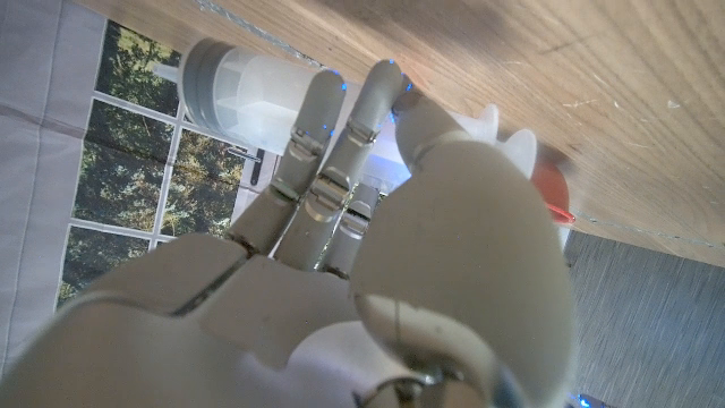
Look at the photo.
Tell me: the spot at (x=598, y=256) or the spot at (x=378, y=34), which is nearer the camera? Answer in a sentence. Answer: The spot at (x=378, y=34) is closest.
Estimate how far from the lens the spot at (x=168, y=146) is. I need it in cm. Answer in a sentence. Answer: It's roughly 44.6 centimeters from the lens.
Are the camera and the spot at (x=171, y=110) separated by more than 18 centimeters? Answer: yes
